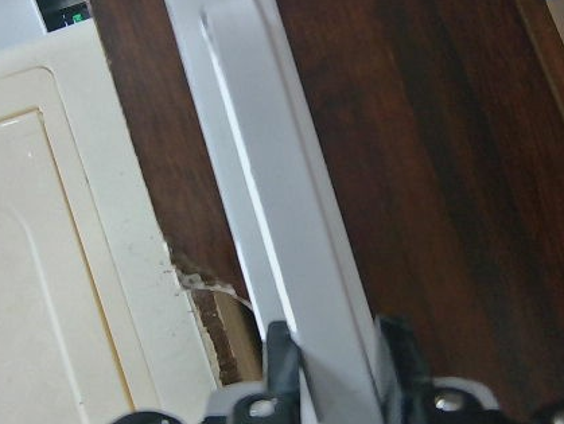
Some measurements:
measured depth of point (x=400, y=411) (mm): 121
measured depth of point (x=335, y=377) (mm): 141
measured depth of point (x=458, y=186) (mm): 288
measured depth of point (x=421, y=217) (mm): 188
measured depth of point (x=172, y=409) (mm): 290
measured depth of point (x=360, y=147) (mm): 185
